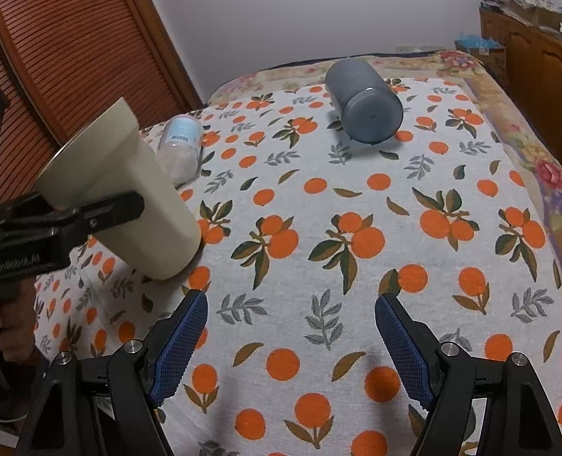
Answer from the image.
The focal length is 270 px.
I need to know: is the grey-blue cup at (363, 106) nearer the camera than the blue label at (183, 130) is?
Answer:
yes
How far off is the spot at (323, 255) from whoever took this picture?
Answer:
0.188 m
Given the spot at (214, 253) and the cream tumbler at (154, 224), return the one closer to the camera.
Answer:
the cream tumbler at (154, 224)
